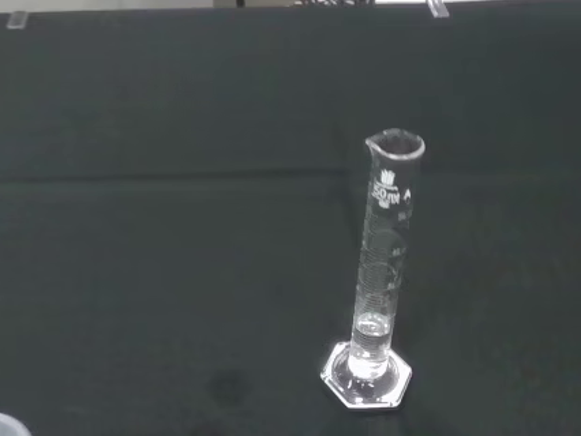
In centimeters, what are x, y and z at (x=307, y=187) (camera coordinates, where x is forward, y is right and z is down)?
(73.8, 1.5, -2.7)

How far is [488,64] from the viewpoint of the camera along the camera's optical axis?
911 mm

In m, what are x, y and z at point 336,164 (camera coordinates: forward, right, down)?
(0.765, 0.042, -0.049)

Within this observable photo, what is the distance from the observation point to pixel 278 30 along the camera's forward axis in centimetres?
95.6

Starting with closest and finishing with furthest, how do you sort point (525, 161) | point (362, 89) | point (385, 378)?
point (385, 378), point (525, 161), point (362, 89)

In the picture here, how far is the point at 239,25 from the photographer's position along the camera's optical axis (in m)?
0.965

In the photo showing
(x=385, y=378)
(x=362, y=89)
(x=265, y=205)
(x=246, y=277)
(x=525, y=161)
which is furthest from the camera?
(x=362, y=89)

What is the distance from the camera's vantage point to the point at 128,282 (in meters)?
0.638

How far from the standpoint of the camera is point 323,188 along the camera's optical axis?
0.738m

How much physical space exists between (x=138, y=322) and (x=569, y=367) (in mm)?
306

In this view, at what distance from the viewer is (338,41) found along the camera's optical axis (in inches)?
37.04

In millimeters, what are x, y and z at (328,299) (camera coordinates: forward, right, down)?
(633, 28, 62)

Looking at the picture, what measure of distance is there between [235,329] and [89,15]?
52.4 cm

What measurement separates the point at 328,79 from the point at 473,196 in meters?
0.226

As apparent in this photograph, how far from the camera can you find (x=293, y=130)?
2.645ft

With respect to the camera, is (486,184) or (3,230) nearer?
(3,230)

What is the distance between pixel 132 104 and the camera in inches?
32.68

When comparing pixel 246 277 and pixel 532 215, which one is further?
pixel 532 215

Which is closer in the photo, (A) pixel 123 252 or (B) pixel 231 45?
(A) pixel 123 252

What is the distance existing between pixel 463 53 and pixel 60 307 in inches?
21.11

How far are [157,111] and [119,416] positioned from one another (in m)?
0.368

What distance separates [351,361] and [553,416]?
0.442 ft

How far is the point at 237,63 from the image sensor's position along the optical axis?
2.952ft
